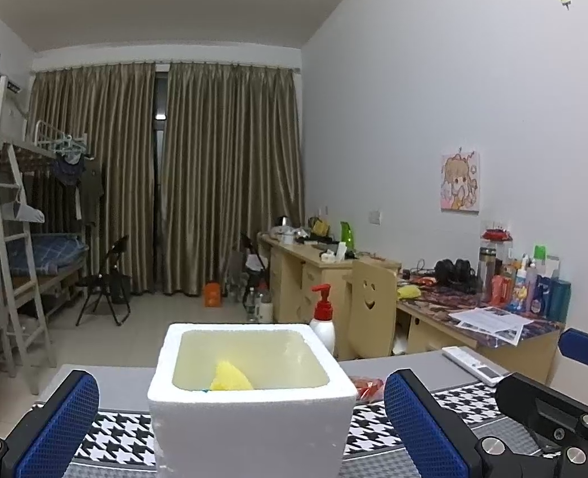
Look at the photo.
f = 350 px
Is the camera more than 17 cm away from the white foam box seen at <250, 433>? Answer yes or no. Yes.
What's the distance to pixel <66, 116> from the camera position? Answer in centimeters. 326.6 cm.
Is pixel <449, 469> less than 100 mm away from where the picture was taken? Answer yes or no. Yes.
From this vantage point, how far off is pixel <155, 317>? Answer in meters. 2.976 m.
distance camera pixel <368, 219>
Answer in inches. 104.6 in.
